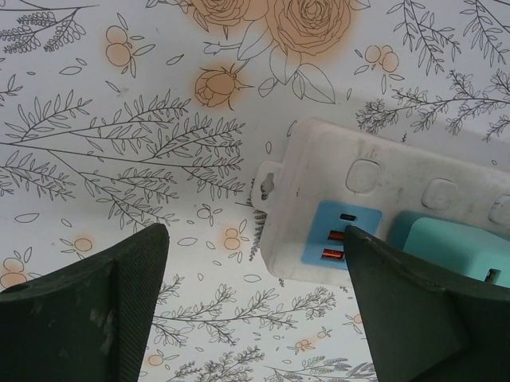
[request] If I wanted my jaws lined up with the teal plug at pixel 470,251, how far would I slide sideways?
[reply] 7.8 cm to the right
